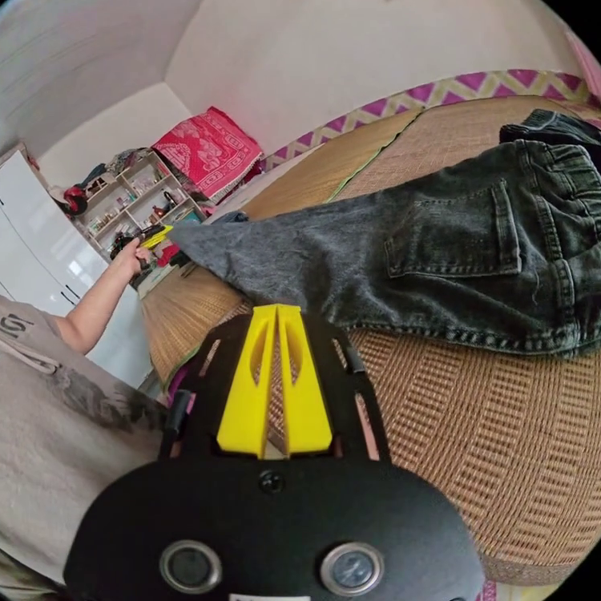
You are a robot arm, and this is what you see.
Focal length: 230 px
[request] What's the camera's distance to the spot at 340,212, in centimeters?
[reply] approx. 48.6cm
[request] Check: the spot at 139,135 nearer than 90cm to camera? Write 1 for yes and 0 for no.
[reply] 0
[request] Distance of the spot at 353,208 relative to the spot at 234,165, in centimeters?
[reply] approx. 235.7cm
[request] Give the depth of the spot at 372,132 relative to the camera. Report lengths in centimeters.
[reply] approx. 113.4cm
